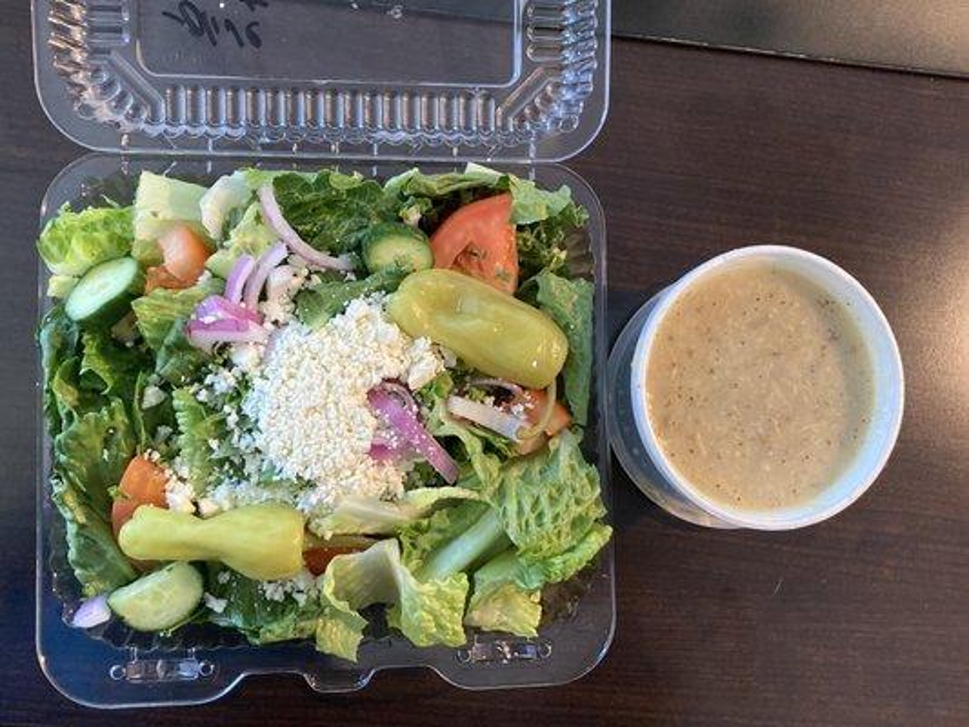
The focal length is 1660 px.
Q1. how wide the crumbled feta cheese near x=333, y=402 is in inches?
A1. 3.2

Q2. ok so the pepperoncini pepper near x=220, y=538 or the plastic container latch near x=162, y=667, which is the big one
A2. pepperoncini pepper

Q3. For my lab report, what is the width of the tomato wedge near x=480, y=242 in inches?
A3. 1.3

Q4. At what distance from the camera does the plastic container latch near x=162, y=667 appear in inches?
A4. 25.4

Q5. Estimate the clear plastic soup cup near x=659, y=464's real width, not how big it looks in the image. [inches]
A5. 4.4

